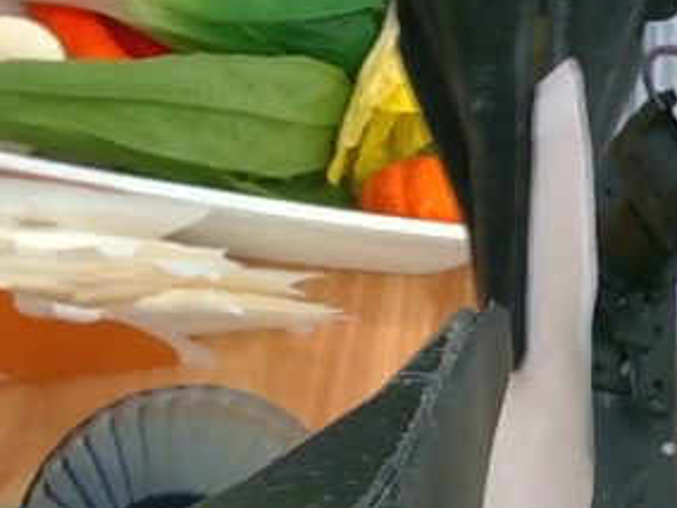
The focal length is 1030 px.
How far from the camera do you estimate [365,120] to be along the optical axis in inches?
22.83

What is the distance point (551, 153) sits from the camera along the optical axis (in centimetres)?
16.3

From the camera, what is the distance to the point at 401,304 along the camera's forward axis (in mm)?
625

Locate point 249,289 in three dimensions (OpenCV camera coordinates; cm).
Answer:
(-3.8, 1.6, 50.6)

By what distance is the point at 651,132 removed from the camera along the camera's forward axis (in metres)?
0.559

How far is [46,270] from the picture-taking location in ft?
1.530

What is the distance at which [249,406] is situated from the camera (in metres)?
0.359

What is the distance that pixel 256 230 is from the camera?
558mm

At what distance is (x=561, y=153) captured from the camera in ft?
0.532

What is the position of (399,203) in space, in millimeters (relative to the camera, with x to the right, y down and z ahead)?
(35, -28, 579)

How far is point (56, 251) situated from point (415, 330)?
22.2 cm

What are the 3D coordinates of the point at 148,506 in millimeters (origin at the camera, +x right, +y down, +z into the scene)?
(-62, 87, 387)

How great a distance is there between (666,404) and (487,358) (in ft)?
1.687

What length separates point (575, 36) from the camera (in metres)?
0.158

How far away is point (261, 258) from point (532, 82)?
17.29 inches
